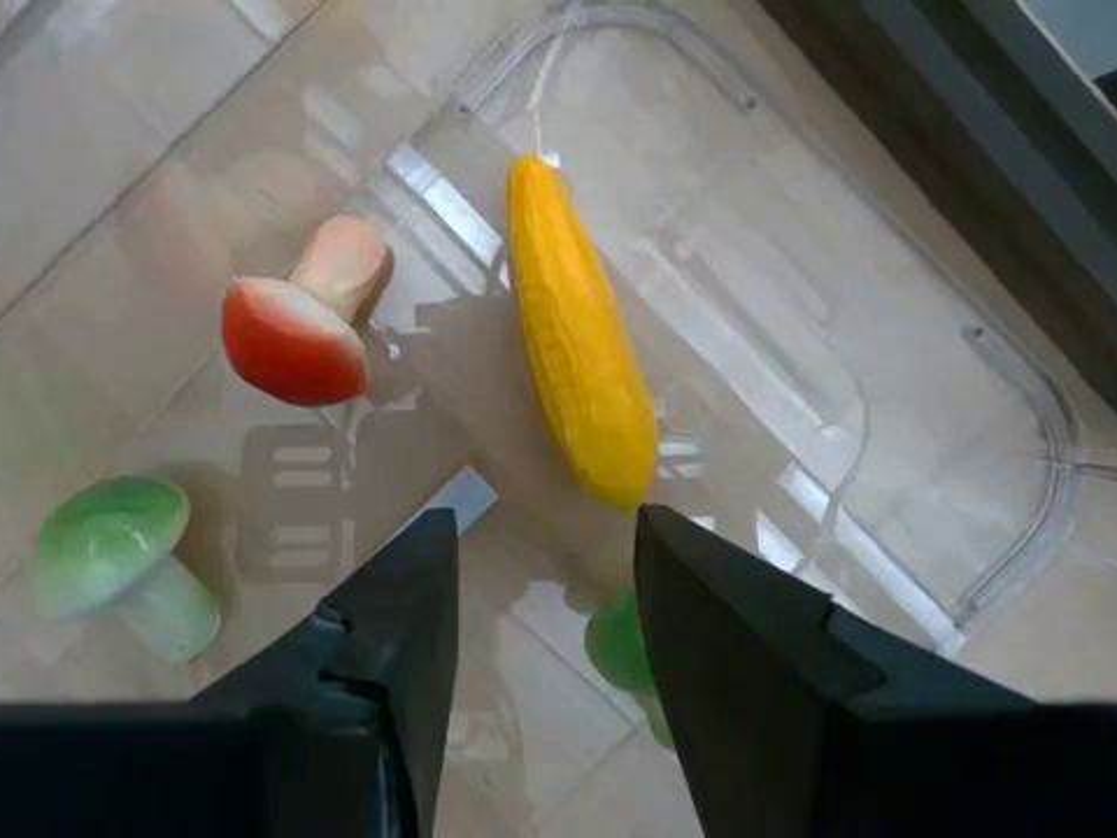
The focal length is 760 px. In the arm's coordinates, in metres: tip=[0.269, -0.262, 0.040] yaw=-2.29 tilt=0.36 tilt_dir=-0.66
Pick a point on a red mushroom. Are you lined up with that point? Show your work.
Red mushroom: pixel (301, 327)
Going straight down, the gripper lands at: (525, 511)
Gap right in the picture ≈ -0.037 m
Gap up in the picture ≈ 0.033 m
Picture right, in the arm's axes = (cos(yaw), sin(yaw)) = (cos(-2.29), sin(-2.29)) = (-0.659, -0.752)
Picture up, in the arm's axes = (-sin(yaw), cos(yaw)) = (0.752, -0.659)
Move = gap right × picture right + gap up × picture up = -0.037 × (-0.659, -0.752) + 0.033 × (0.752, -0.659) = (0.049, 0.006) m
New position = tip + move = (0.269, -0.262) + (0.049, 0.006) = (0.318, -0.256) m
Length of the move = √(0.049² + 0.006²) = 0.049 m
Lined up (within 0.02 m)? 0.049 ≥ 0.02, so no
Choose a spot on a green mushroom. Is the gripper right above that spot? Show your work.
Green mushroom: pixel (124, 559)
Going straight down, the gripper lands at: (525, 511)
Gap right in the picture ≈ -0.067 m
Gap up in the picture ≈ -0.005 m
Picture right, in the arm's axes = (cos(yaw), sin(yaw)) = (cos(-2.29), sin(-2.29)) = (-0.659, -0.752)
Picture up, in the arm's axes = (-sin(yaw), cos(yaw)) = (0.752, -0.659)
Move = gap right × picture right + gap up × picture up = -0.067 × (-0.659, -0.752) + (-0.005) × (0.752, -0.659) = (0.040, 0.054) m
New position = tip + move = (0.269, -0.262) + (0.040, 0.054) = (0.309, -0.208) m
Length of the move = √(0.040² + 0.054²) = 0.067 m
Lined up (within 0.02 m)? 0.067 ≥ 0.02, so no
